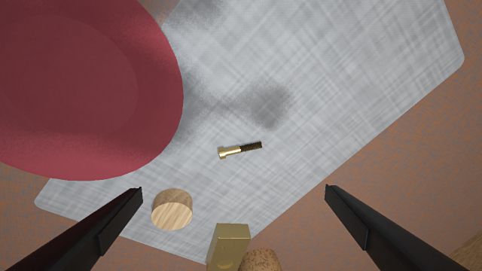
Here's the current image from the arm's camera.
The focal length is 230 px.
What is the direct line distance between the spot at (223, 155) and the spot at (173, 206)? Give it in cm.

7.8

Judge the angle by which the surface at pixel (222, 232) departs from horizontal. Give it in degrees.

90

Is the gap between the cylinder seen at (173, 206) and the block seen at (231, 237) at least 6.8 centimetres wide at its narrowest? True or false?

False.

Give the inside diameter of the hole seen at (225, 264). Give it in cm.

2.2

